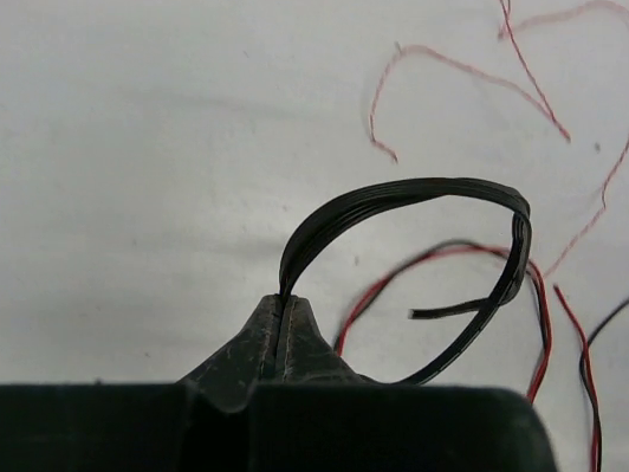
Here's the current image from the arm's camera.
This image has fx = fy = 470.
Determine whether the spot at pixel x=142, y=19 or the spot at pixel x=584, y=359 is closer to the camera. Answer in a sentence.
The spot at pixel x=142, y=19 and the spot at pixel x=584, y=359 differ in depth, and the closer of them is the spot at pixel x=142, y=19.

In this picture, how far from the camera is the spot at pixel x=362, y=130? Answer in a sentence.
From where the picture was taken, the spot at pixel x=362, y=130 is about 375 mm away.

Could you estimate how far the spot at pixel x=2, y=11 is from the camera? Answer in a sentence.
The z-distance from the camera to the spot at pixel x=2, y=11 is 320 mm.

